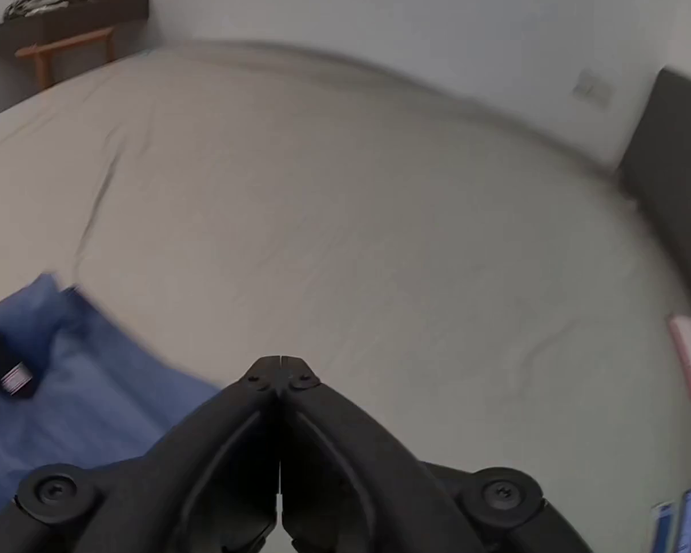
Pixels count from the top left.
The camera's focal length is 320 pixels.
(1) Can you tell how much farther the camera is from the spot at (93, 55) than from the spot at (252, 139) in cm? Number only.
Solution: 55.9
(2) How far does the camera sit from the spot at (428, 68) in cm? Number only.
Solution: 102.5
(3) Do you think the spot at (191, 120) or the spot at (100, 391) is closer to the camera?
Solution: spot at (100, 391)
(4) Depth to the spot at (61, 119), please. I need it in cm. Number only.
Solution: 47.7
(5) What's the distance from my viewpoint to the spot at (99, 221) in cm? Number only.
Solution: 33.9
(6) Not the pixel distance, the real one: how far is the spot at (99, 221) from the spot at (191, 120) in cm? Number only.
Solution: 33.4
